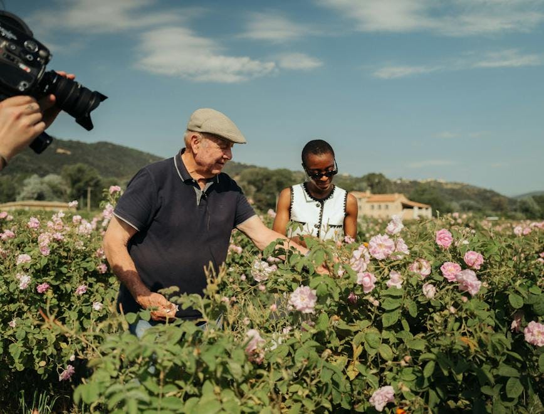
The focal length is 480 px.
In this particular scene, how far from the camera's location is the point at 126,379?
149 centimetres

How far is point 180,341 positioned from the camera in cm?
159

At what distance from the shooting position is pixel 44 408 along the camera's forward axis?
3221 millimetres

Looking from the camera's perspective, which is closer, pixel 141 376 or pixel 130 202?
pixel 141 376

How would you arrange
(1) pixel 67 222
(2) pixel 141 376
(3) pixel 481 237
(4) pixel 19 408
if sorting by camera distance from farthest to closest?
(1) pixel 67 222
(4) pixel 19 408
(3) pixel 481 237
(2) pixel 141 376

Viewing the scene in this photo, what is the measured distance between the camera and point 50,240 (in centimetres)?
379

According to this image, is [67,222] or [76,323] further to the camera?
[67,222]

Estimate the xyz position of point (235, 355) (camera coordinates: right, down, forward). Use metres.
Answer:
(-0.11, 0.44, 1.42)

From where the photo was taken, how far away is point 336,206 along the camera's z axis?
367 centimetres

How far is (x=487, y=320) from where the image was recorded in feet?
6.10

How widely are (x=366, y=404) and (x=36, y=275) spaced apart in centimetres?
280

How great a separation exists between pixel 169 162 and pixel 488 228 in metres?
2.13

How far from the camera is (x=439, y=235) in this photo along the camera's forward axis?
7.14ft

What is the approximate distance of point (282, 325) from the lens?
7.32 ft

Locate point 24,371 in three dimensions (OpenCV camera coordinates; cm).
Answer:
(-201, 134, 387)

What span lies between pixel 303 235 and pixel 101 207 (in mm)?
4105

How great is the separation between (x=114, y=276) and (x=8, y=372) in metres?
1.02

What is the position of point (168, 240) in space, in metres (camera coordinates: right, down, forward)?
(-0.58, 0.19, 2.68)

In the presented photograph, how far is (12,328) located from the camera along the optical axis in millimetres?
3402

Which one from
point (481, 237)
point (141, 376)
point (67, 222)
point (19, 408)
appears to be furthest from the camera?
point (67, 222)

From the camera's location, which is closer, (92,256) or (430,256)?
(430,256)

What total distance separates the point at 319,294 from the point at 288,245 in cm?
43

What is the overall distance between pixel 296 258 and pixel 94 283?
2.46 m
